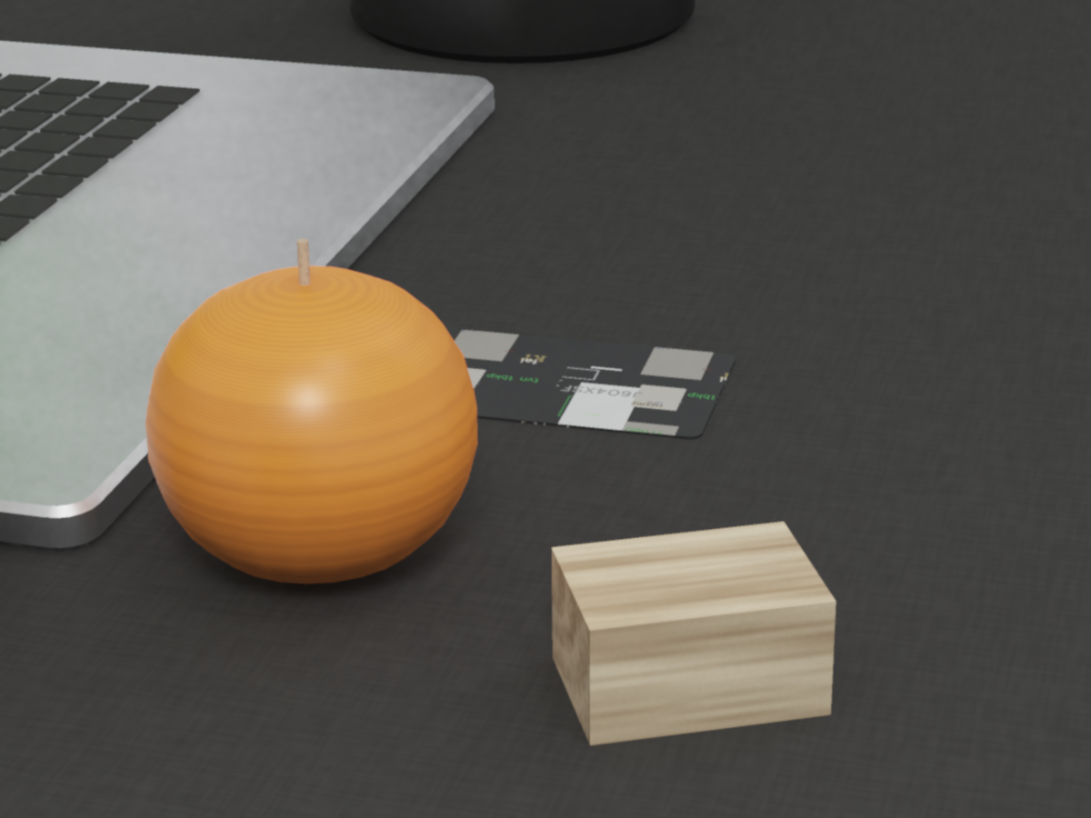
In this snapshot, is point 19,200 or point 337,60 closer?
point 19,200

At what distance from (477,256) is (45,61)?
0.232 meters

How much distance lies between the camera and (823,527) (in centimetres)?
58.8

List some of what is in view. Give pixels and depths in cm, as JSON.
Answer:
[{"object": "card", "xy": [593, 384], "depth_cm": 66.2}]

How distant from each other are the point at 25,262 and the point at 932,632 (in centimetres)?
30.7

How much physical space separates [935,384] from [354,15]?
0.384 metres

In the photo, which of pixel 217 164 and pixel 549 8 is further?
pixel 549 8

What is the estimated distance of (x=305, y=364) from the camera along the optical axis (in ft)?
1.731

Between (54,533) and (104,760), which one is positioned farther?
(54,533)

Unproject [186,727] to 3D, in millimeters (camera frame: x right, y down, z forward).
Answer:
(-74, 66, 511)

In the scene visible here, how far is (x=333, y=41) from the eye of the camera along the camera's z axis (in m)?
0.956

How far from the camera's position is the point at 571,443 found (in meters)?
0.631

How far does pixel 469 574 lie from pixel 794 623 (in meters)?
0.096

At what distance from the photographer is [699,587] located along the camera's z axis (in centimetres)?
50.7

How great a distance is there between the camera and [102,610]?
55.5cm

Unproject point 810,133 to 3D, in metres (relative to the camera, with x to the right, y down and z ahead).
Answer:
(0.092, -0.095, 0.851)

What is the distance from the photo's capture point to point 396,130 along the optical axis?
2.692 feet

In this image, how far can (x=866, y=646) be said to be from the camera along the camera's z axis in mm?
538
